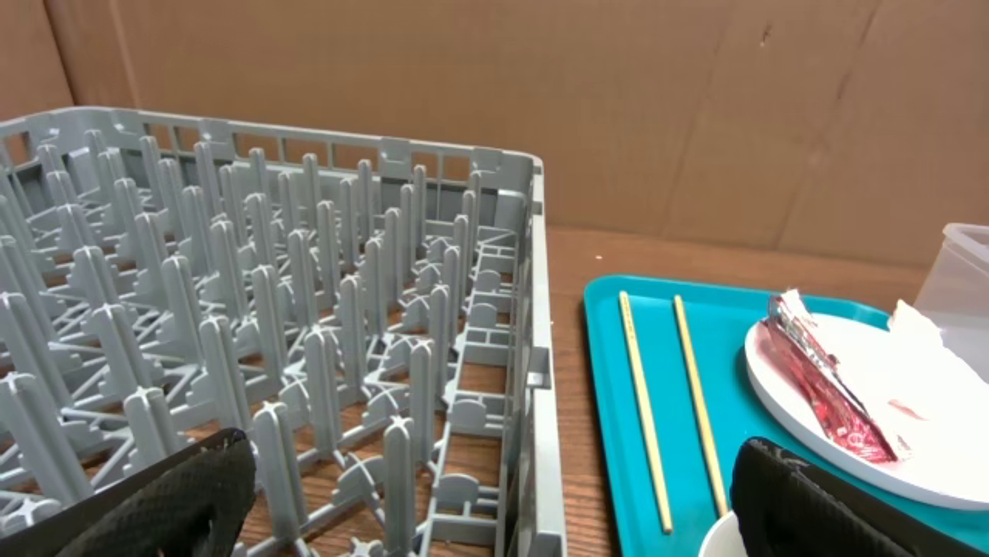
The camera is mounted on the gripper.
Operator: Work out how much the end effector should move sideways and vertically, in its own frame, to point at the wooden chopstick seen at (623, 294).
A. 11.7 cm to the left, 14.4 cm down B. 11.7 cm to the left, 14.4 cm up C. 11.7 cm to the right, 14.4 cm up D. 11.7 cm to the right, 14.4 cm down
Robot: D.
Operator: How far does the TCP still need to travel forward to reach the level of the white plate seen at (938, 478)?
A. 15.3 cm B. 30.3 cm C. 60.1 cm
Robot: A.
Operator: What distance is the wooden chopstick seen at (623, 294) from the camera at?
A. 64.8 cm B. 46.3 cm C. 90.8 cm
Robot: B.
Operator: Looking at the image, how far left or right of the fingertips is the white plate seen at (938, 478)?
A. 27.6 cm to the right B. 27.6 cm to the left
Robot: A.
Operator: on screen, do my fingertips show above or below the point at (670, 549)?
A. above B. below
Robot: A.
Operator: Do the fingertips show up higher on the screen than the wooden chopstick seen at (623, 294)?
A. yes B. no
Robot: B.
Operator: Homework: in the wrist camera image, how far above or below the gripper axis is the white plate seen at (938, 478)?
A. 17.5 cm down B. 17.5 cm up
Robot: A.
